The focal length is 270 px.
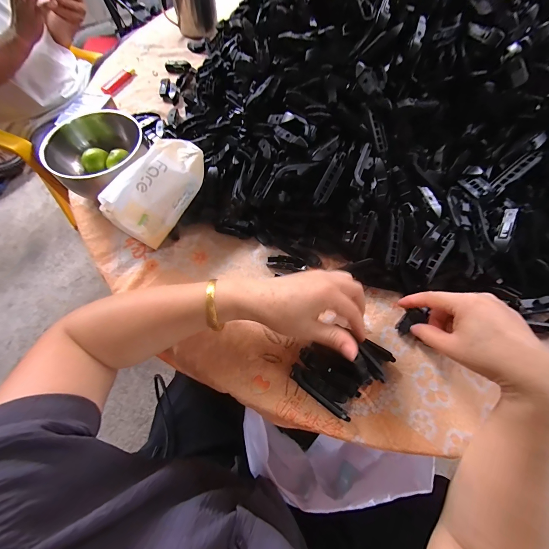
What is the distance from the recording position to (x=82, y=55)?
1.05m

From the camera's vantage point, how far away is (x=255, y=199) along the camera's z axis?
1.067 feet

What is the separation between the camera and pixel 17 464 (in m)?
0.18

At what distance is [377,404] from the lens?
288mm

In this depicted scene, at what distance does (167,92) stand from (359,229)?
44.9 cm

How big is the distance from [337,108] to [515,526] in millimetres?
465

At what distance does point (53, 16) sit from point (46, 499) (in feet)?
4.72

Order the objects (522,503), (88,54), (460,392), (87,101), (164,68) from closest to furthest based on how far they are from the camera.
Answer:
1. (522,503)
2. (460,392)
3. (87,101)
4. (164,68)
5. (88,54)

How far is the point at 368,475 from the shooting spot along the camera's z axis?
0.49m

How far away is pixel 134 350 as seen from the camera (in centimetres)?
26.9

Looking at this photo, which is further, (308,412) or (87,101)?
(87,101)

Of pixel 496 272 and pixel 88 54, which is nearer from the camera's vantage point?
pixel 496 272

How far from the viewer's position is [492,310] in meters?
0.25

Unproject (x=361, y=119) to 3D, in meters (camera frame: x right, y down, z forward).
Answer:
(0.111, -0.197, 0.338)

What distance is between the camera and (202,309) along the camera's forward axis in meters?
0.26

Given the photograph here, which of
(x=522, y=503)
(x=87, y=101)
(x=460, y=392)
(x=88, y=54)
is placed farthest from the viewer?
(x=88, y=54)

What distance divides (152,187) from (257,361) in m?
0.24

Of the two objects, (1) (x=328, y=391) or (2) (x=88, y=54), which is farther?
(2) (x=88, y=54)

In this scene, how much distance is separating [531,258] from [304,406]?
322 millimetres

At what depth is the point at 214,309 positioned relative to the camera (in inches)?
10.16

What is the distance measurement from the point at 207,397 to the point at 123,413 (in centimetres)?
63.2

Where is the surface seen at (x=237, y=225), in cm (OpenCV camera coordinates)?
(-5.1, -6.7, 36.6)

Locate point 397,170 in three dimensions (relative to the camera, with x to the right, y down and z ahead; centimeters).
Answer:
(15.9, -13.4, 34.3)
